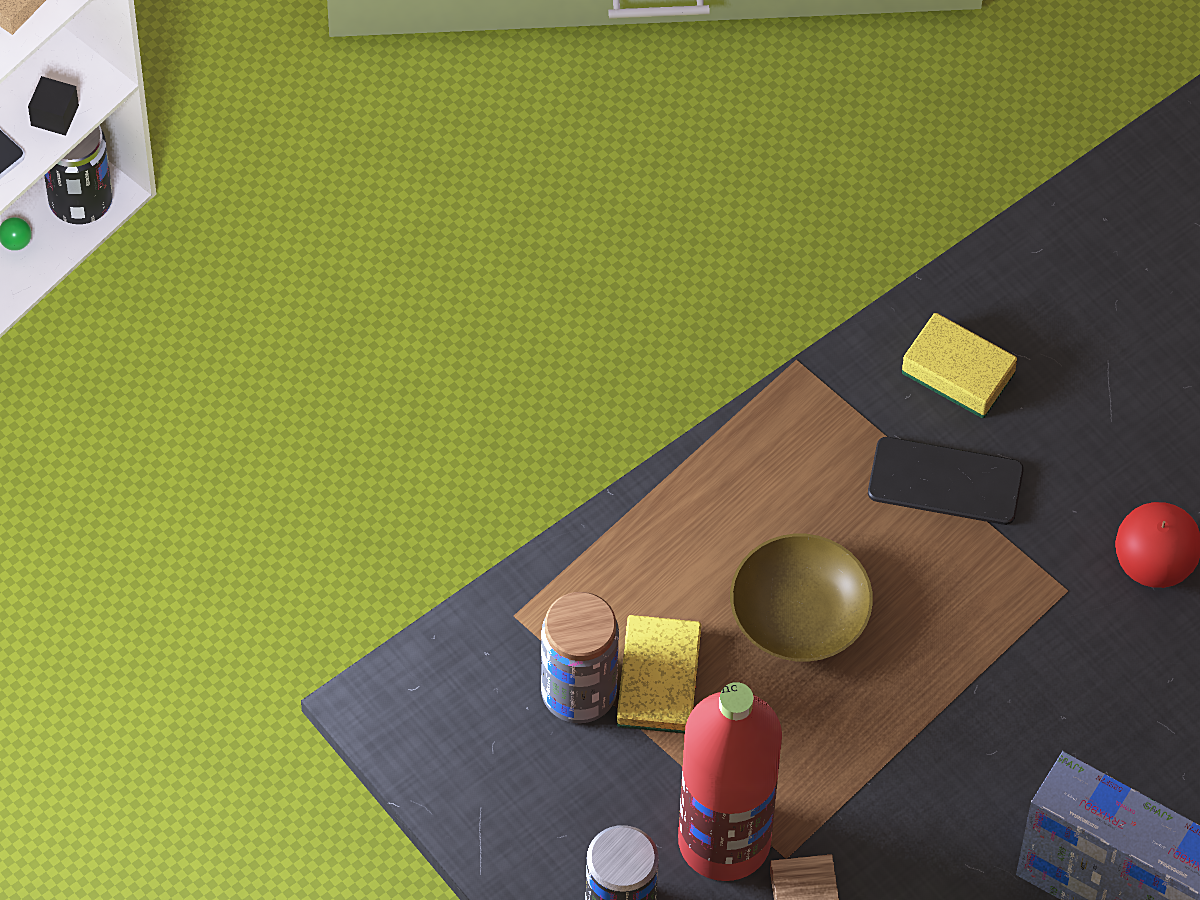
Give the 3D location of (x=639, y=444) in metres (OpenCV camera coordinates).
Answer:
(0.046, -0.006, 6.273)

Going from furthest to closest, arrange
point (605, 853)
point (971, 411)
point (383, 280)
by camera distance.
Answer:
1. point (383, 280)
2. point (971, 411)
3. point (605, 853)

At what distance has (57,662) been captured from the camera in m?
6.131

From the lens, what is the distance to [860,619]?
5144 mm

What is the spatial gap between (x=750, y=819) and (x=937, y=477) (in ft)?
1.571

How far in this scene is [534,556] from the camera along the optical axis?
204.59 inches

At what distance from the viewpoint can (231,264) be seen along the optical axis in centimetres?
637.8

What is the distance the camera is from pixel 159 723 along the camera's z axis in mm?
6097

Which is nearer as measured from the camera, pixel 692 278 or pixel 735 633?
pixel 735 633

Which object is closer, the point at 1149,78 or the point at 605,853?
the point at 605,853

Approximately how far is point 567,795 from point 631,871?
18.8 centimetres

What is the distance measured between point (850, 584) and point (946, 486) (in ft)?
0.482

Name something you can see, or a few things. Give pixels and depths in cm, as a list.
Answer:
- bottle [729, 783]: 484.3 cm

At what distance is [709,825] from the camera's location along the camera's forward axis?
4.935 meters

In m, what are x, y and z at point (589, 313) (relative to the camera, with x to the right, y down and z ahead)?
(-0.012, -0.162, 6.354)

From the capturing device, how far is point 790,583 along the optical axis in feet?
16.998

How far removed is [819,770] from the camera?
509.4 centimetres

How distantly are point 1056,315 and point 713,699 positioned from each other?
703 millimetres
